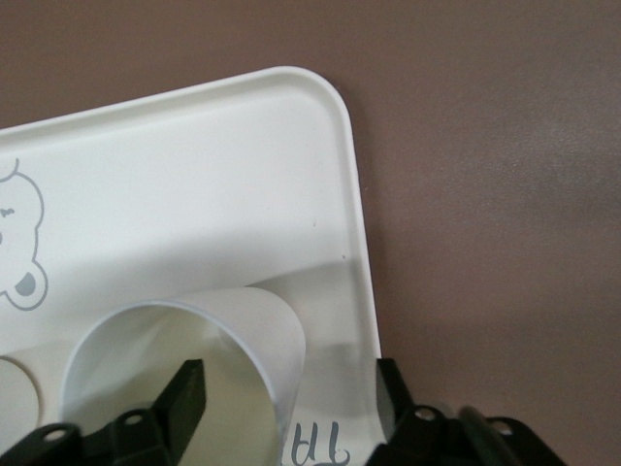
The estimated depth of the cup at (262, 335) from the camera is 5.2 inches.
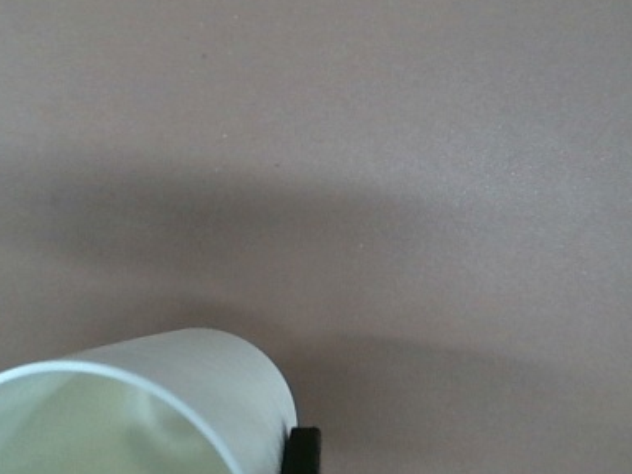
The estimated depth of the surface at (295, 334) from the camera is 9.4 inches.
